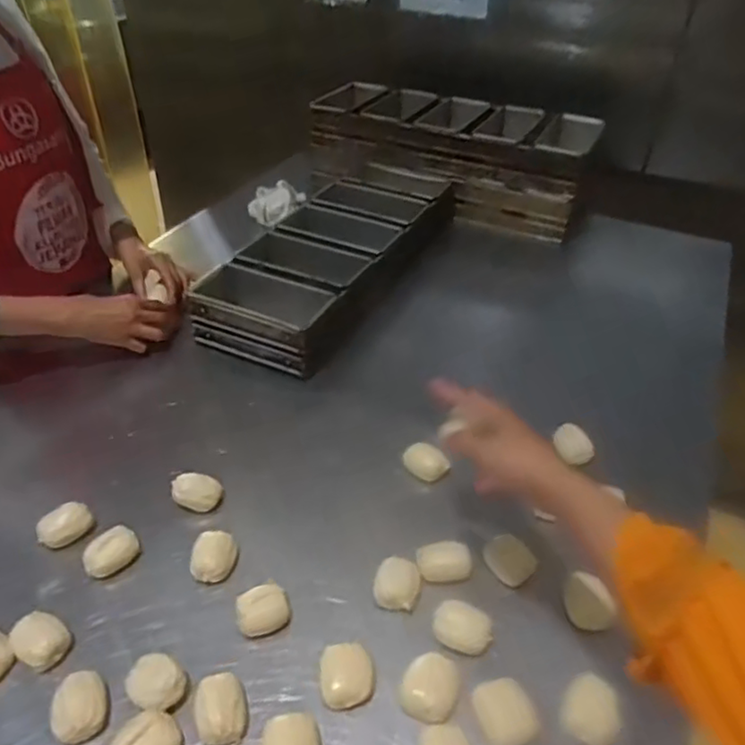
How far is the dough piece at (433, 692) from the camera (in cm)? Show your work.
Endpoints: (429, 652), (429, 723)
Physical size ~ 6.7 cm
Size in the image = 723 - 652 = 71 px
Focal length ~ 630 px
Distance from the camera = focal length * physical size / size in the image = 630 * 6.7 / 71 = 59.5 cm
